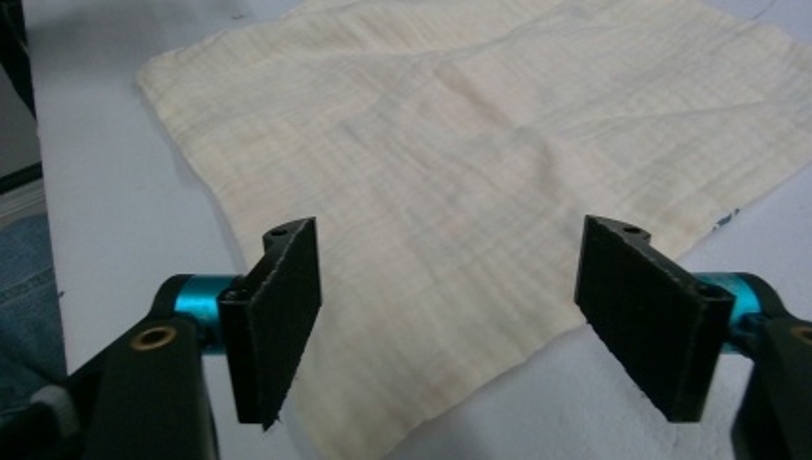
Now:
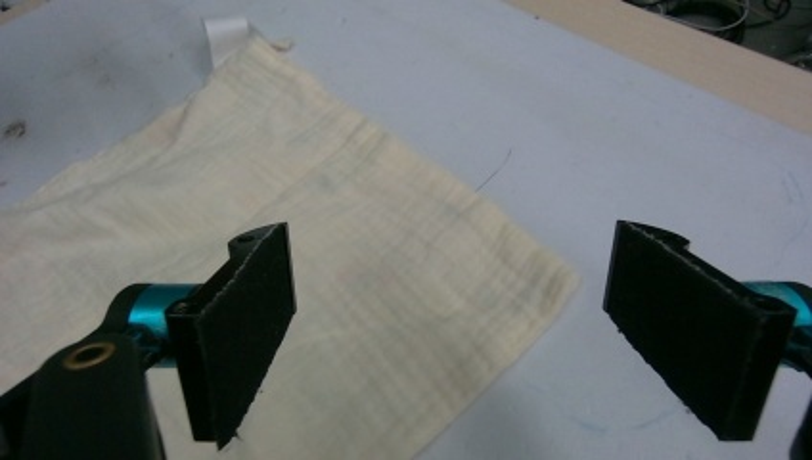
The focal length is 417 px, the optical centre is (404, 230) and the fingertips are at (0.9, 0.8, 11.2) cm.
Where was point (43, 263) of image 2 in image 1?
[293, 64]
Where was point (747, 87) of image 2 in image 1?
out of view
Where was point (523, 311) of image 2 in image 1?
out of view
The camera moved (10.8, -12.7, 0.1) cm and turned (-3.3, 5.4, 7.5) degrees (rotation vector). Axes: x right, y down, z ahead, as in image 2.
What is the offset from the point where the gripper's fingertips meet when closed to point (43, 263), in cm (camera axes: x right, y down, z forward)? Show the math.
In image 1: (293, 64)
Lens distortion: small
With the camera's turn undone = (293, 64) rotated by (3.3, -5.4, -7.5) degrees = (223, 49)
Shift in y = 49 - 263 = -214 px
Pixels from centre = 49 - 230 = -181 px
Depth = (focal length · move down - pixels from centre · move ahead) / shift = (417 · (-12.7) - (-181) · 0.1) / (-214) = (-5295.9 - (-18.1)) / (-214) = -5277.8 / (-214) = 24.7 cm
Right of the camera ≈ -21.6 cm
Down from the camera ≈ 2.0 cm
From the fingertips = (right, down, depth) - fingertips = (-21.6, 2.0, 24.7) - (0.9, 0.8, 11.2) = (-22.5, 1.2, 13.5) cm
Would the fingertips close on that exact spot? no
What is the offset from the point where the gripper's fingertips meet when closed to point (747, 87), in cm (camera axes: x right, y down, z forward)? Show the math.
In image 1: out of view, so can't triangulate
Depth by eye ≈ 25.5 cm
Right of the camera ≈ 21.2 cm
Down from the camera ≈ -8.9 cm
From the fingertips = (right, down, depth) - fingertips = (21.2, -8.9, 25.5) - (0.9, 0.8, 11.2) = (20.3, -9.7, 14.3) cm
Would the fingertips close on that exact spot? no
